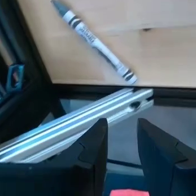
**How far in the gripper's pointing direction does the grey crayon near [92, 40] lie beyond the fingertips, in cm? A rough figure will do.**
Approximately 7 centimeters.

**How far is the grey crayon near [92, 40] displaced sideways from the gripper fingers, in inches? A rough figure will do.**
1 inch left.

